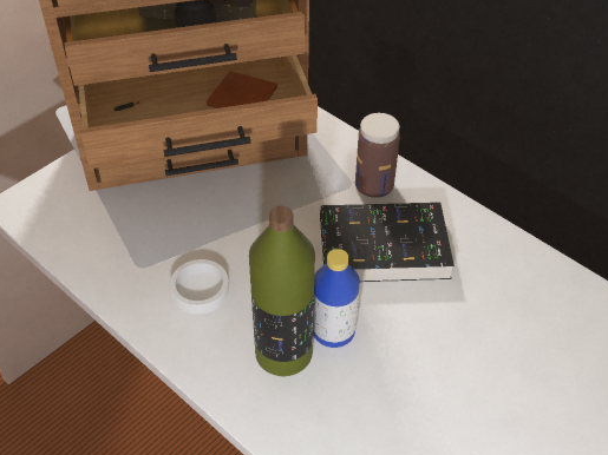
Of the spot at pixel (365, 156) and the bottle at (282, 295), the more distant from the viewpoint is the spot at pixel (365, 156).
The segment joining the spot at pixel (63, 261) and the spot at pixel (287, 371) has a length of 44 cm.
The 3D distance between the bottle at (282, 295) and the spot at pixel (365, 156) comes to 41 cm.
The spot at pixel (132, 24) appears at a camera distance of 134 cm.
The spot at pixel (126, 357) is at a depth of 236 cm.
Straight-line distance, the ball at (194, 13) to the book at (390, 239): 48 cm.
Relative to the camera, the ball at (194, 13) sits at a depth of 126 cm.
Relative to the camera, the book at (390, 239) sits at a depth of 138 cm.
